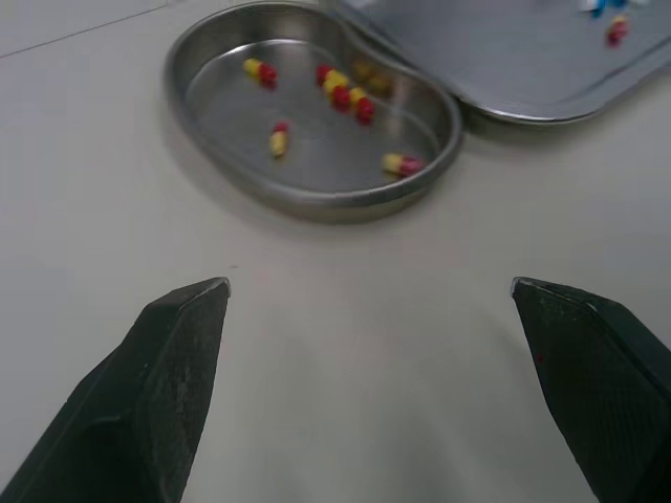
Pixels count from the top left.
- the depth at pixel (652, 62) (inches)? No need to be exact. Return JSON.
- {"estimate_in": 9}
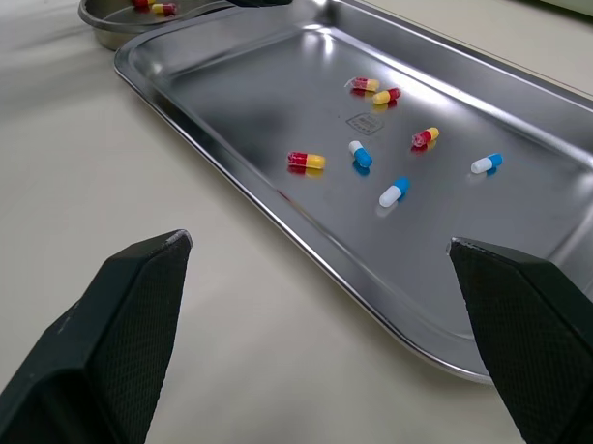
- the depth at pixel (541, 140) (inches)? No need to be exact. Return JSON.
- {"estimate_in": 9}
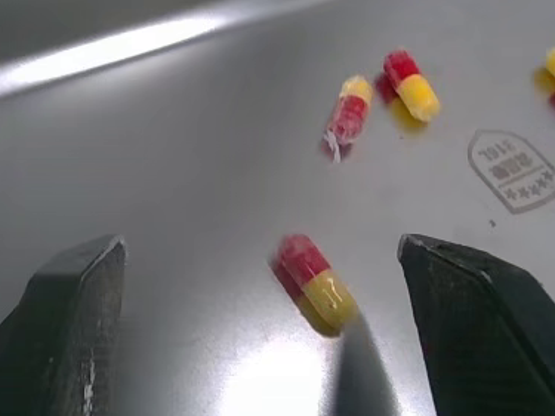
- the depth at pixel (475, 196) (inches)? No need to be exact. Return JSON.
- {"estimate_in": 6}
